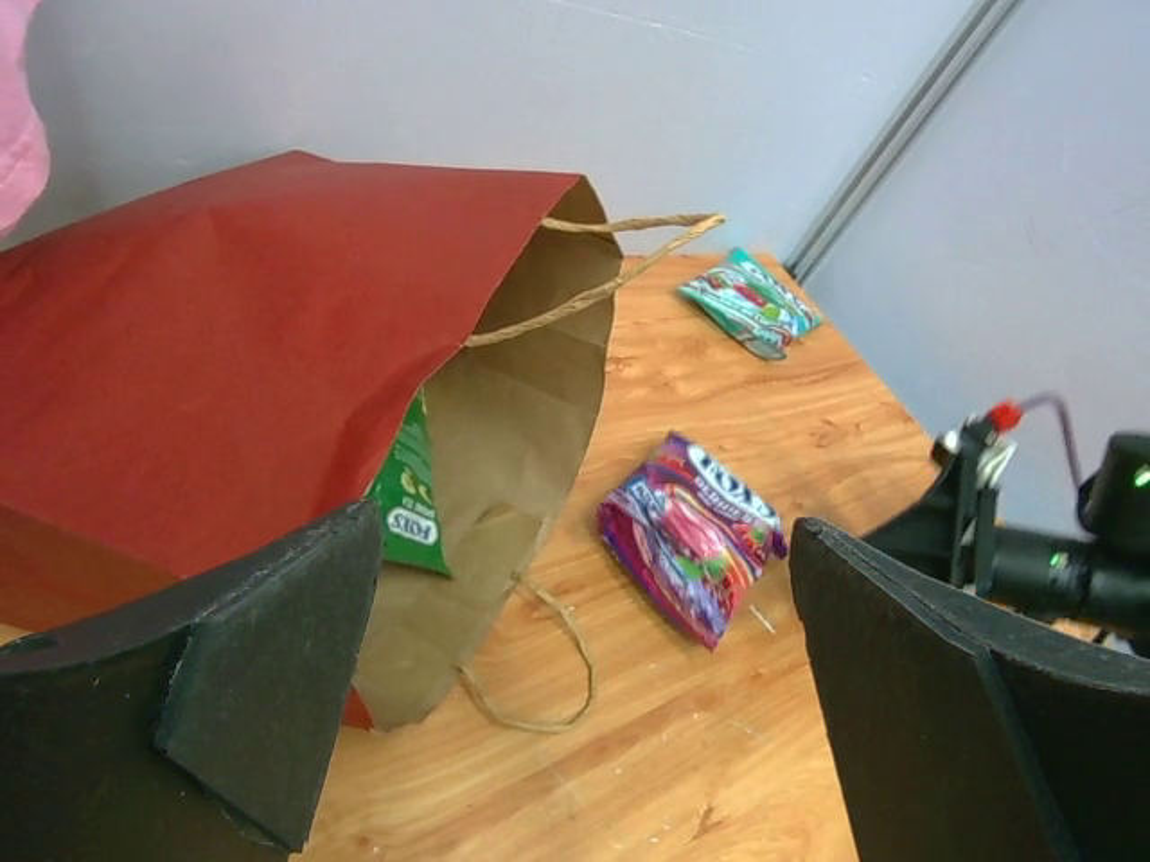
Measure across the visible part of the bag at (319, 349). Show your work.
Actual size ~ 30.4 cm
Edge pixels: (87, 219), (568, 488)
Size in the image = sqrt((568 - 87)**2 + (488 - 219)**2) = 551 px
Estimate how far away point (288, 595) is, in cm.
10.5
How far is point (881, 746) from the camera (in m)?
0.102
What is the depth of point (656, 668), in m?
0.463
